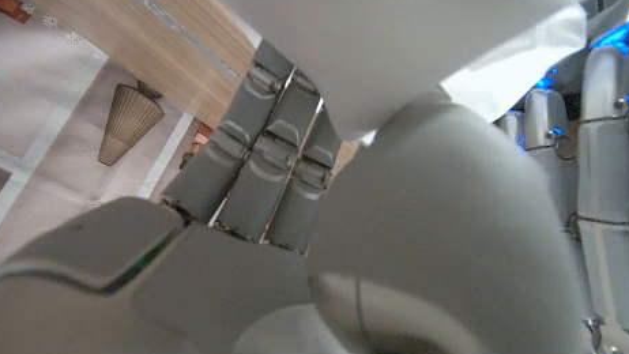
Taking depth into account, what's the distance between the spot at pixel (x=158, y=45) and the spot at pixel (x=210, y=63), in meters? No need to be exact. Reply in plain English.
0.07m
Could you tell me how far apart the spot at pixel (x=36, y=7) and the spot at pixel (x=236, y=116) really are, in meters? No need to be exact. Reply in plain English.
Roughly 0.49m.
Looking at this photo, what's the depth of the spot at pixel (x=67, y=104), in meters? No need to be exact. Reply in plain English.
Depth: 0.43m.
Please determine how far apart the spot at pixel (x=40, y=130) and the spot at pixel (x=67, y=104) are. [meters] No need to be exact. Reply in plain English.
Somewhere around 0.05m.
